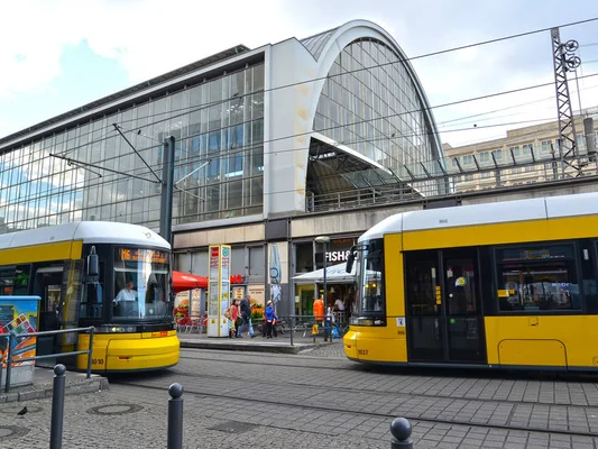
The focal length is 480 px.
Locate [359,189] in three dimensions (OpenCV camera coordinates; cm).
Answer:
(323, -188, 2545)

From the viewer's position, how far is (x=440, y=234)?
10.2 meters

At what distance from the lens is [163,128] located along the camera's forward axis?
35.5 m

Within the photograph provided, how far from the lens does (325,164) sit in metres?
35.2

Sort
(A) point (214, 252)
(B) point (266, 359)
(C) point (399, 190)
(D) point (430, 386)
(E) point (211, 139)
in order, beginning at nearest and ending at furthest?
(D) point (430, 386), (B) point (266, 359), (A) point (214, 252), (C) point (399, 190), (E) point (211, 139)

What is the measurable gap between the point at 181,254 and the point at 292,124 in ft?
37.0

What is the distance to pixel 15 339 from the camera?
26.1 feet

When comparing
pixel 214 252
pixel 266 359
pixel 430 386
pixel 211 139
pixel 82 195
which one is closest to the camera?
pixel 430 386

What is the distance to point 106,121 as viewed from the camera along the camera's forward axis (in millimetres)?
40081

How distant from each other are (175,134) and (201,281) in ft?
52.1

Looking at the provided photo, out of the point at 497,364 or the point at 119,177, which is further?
the point at 119,177

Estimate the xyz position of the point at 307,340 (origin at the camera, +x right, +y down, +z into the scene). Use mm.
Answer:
(342, 4379, 18044)

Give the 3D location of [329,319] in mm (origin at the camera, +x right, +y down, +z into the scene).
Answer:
(1154, 3599, 18161)

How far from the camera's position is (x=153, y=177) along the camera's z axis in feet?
116

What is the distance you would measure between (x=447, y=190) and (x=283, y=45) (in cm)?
1389

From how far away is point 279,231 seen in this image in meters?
26.9

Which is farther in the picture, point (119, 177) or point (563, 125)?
point (119, 177)

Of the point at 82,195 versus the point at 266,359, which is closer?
the point at 266,359

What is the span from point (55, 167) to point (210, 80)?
1972 cm

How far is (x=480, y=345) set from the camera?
952 centimetres

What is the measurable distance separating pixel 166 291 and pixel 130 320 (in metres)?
1.21

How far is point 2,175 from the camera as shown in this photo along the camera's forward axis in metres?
51.6

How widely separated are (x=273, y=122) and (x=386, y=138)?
51.7ft
